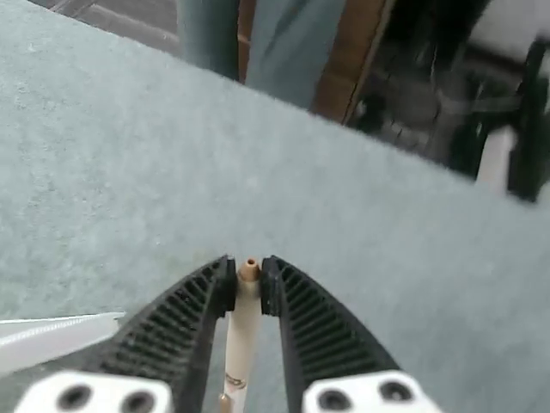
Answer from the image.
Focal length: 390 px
The distance between the lens and the spot at pixel (160, 366) is 8.3 centimeters.
Looking at the beige pen at (242, 323) and the spot at pixel (22, 275), the camera sits closer to the beige pen at (242, 323).
The spot at pixel (220, 333) sits 32.8 centimeters from the camera.
A string stretched from the spot at pixel (261, 349) to the beige pen at (242, 323) would measure 20.5 centimeters.
